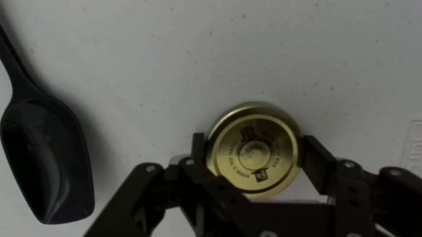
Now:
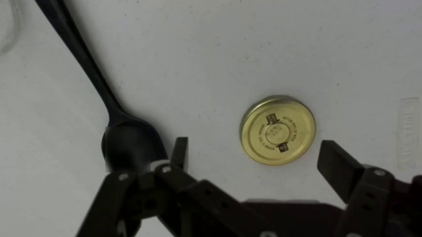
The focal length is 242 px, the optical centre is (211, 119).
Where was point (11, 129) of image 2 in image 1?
out of view
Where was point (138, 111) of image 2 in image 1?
[55, 87]
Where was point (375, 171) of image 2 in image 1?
on the gripper
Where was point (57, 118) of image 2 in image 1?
out of view
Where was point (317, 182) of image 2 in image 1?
hidden
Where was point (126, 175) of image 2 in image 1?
on the gripper
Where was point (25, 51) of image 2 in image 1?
out of view
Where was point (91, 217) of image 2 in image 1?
on the gripper
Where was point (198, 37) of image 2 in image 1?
out of view
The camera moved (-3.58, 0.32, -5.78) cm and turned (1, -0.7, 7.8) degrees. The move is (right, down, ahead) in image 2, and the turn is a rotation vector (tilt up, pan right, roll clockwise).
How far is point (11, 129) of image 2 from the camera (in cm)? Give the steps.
In image 1: out of view, so can't triangulate
Depth ≈ 22.0 cm
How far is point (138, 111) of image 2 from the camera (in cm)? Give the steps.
In image 1: (55, 87)
Lens distortion: small
Corrected for the turn = (55, 87) rotated by (-1, 0.7, -7.8) degrees = (57, 113)
Disparity in x = 57 − 138 = -81 px
Pixels from centre = 57 − 211 = -154 px
Depth = (focal length × move right − pixels from centre × move ahead) ÷ disparity = (242 × (-3.58) − (-154) × (-5.78)) ÷ (-81) = (-866.36 − 890.12) ÷ (-81) = -1756.48 ÷ (-81) = 21.7 cm
